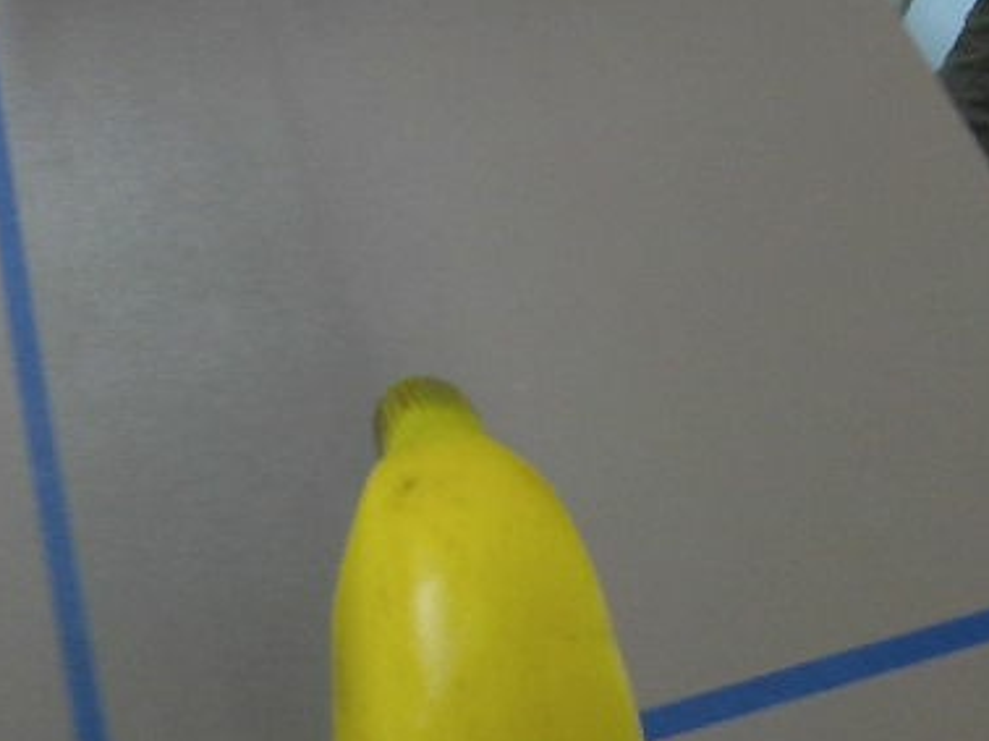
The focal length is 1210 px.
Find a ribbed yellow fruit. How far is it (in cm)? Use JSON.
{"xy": [487, 737], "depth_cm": 13.3}
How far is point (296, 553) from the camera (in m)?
0.419
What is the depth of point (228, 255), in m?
0.471
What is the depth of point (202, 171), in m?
0.488
